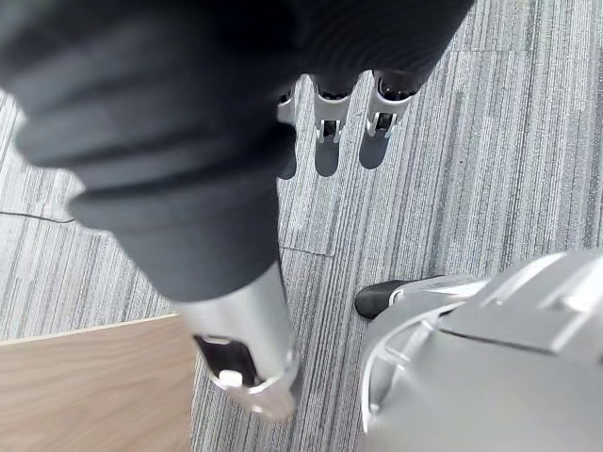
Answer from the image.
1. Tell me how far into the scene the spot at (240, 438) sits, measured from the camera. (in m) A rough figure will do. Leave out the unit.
0.60
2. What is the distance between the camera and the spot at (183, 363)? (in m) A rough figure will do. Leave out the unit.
0.57
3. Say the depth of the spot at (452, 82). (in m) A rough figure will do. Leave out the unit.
0.58
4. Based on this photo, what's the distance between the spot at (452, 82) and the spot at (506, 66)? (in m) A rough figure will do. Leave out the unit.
0.10
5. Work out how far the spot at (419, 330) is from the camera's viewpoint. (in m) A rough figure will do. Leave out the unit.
0.18
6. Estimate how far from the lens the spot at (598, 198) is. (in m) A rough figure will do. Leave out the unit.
0.49
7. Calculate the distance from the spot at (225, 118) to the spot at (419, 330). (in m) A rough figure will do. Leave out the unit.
0.18
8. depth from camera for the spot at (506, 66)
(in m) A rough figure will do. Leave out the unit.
0.56
